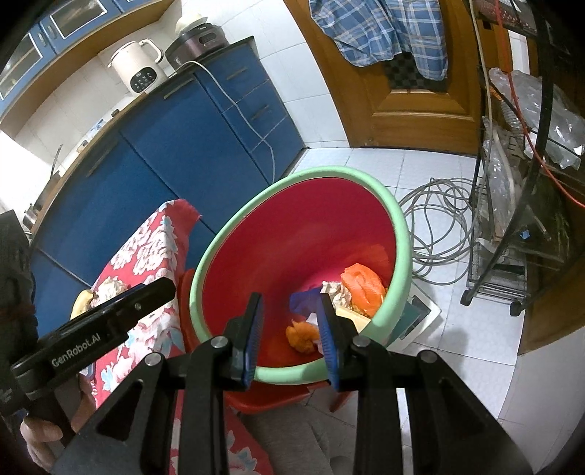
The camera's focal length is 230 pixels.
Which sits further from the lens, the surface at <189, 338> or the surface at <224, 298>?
surface at <224, 298>
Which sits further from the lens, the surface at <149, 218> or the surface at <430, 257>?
surface at <430, 257>
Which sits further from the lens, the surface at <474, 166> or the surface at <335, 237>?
surface at <474, 166>
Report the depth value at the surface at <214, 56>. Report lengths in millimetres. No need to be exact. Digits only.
676
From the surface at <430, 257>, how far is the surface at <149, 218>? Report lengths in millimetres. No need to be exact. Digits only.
822
